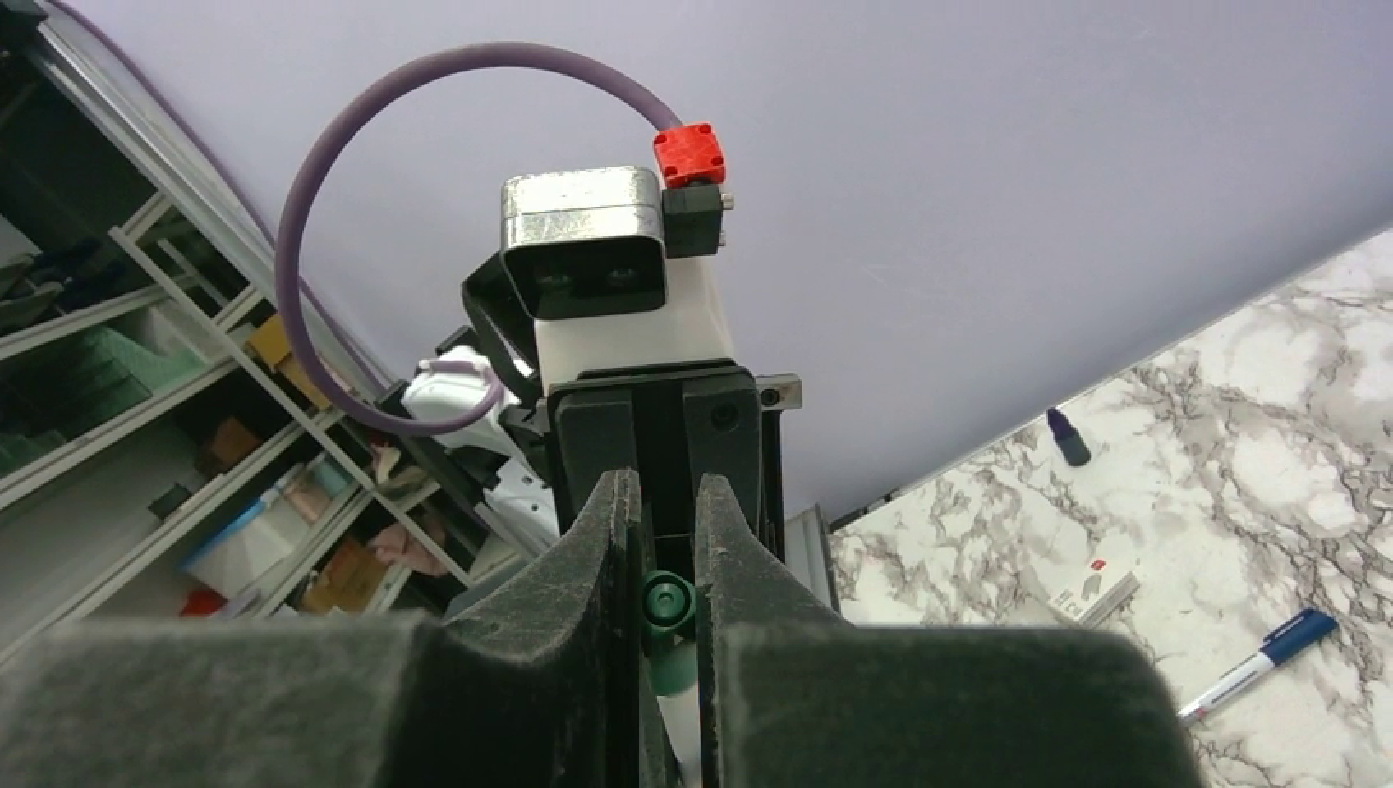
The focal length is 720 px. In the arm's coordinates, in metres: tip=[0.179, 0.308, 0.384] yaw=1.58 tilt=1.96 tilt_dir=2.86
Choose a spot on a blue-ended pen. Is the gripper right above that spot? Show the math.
Blue-ended pen: pixel (1262, 662)
Where the gripper would land: below the image
Gap right in the image ~ 0.139 m
Gap up in the image ~ 0.187 m
Image right, in the arm's axes = (cos(yaw), sin(yaw)) = (cos(1.58), sin(1.58)) = (-0.009, 1.000)
Image up, in the arm's axes = (-sin(yaw), cos(yaw)) = (-1.000, -0.009)
Move = gap right * image right + gap up * image up = 0.139 * (-0.009, 1.000) + 0.187 * (-1.000, -0.009) = (-0.188, 0.137) m
Target = tip + move = (0.179, 0.308) + (-0.188, 0.137) = (-0.009, 0.445) m
Distance to move = sqrt((-0.188)**2 + 0.137**2) = 0.233 m
Lined up (within 0.02 m)? 0.233 >= 0.02, so no
